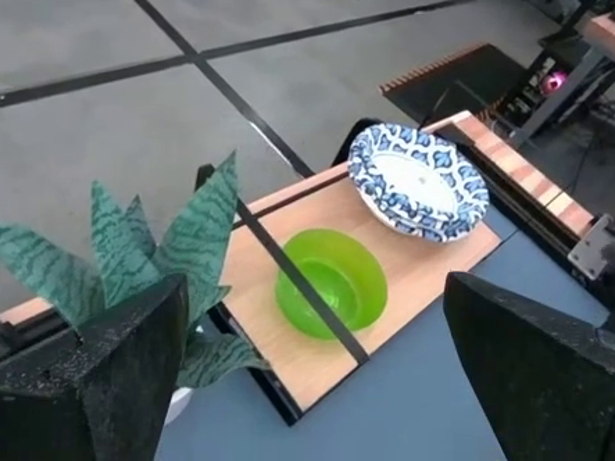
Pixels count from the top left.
How far ahead of the fingertips, along the gripper's axis, is the green bowl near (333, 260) (cm)?
Around 39.3 cm
my fingertips and the potted plant: how far apart (cm)?
Around 24.5 cm
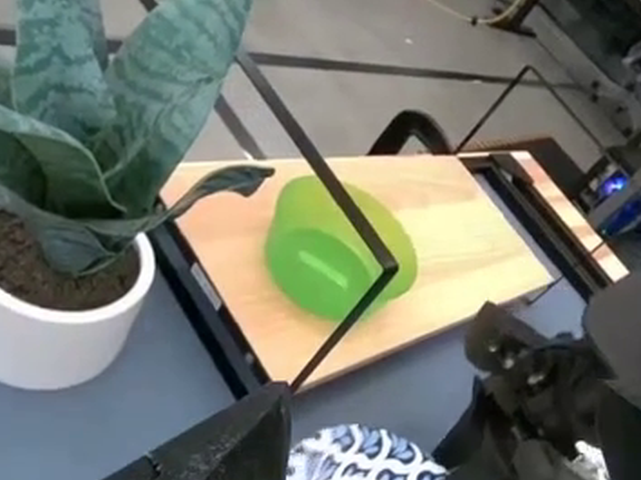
How far ahead of the fingertips, along the gripper's axis, is the blue-patterned white bowl near (353, 451) (cm)?
Around 25.2 cm
my fingertips and the potted plant: how far apart (cm)?
Around 17.1 cm
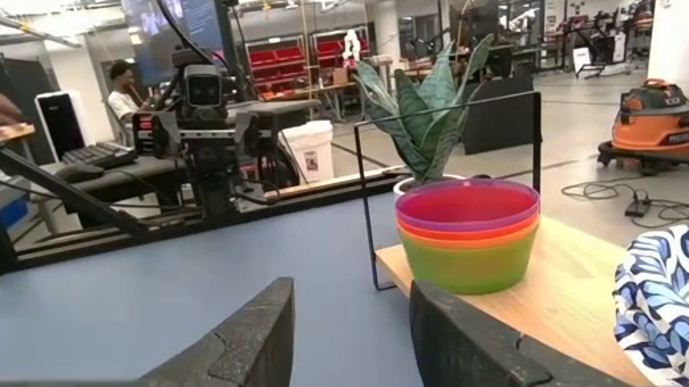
How far ahead of the fingertips, along the gripper's axis, is the potted plant (cm)?
Around 42.1 cm
my fingertips and the green bowl near (483, 269): how far apart (cm)?
Around 26.6 cm
